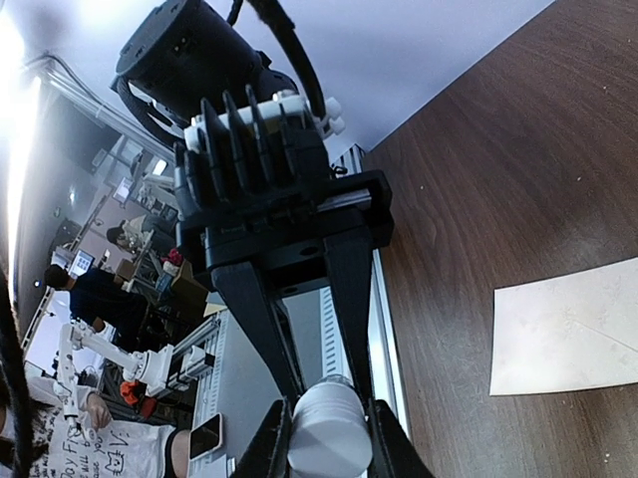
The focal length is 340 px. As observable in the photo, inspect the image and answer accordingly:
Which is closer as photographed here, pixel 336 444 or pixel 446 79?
pixel 336 444

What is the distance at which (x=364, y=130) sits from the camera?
70.0cm

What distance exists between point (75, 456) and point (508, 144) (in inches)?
45.83

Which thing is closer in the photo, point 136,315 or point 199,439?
point 199,439

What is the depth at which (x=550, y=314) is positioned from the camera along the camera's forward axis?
26.7 cm

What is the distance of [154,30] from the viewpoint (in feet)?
0.43

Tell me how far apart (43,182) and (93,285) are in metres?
1.89

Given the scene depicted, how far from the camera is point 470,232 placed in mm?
395

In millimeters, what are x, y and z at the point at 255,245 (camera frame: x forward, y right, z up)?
(140, -29, -4)

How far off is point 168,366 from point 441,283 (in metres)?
0.88

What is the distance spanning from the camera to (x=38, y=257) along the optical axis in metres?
3.07

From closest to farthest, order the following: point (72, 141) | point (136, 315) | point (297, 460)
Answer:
1. point (297, 460)
2. point (72, 141)
3. point (136, 315)

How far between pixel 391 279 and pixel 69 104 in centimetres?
89.4

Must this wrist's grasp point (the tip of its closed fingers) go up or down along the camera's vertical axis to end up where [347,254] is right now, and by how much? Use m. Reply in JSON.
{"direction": "up", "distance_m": 0.047}

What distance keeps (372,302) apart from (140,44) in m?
0.42

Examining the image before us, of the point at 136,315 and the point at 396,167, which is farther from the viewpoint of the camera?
the point at 136,315

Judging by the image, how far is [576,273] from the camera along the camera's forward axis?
26.3cm

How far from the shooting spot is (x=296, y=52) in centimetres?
8.1

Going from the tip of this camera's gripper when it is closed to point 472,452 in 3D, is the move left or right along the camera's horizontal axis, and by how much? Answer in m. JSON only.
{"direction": "right", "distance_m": 0.139}

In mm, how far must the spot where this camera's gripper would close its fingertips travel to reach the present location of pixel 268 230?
81

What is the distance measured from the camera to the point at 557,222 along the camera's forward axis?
0.30 m

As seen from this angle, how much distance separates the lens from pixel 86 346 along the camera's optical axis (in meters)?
0.82

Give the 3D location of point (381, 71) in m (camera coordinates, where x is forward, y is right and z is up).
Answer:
(0.611, 0.114, 0.329)

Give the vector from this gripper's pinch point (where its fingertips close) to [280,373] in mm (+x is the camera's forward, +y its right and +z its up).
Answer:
(36, -19, -1)

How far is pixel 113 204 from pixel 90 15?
3528 mm

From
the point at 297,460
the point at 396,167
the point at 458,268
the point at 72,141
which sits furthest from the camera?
the point at 72,141

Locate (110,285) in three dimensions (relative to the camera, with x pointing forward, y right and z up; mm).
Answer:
(2461, -1813, -412)
